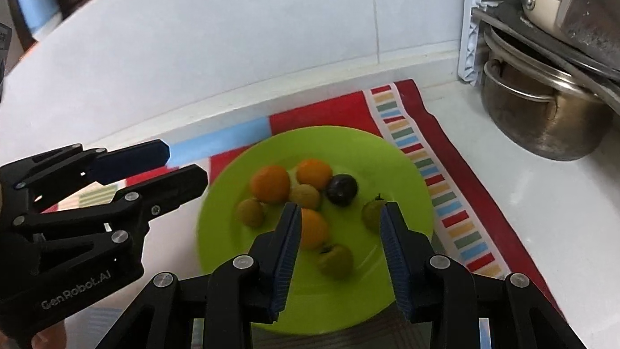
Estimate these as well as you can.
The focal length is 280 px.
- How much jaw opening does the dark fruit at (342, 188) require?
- 1.0 in
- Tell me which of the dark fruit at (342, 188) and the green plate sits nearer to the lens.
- the green plate
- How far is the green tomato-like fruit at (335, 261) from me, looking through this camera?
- 7.4 in
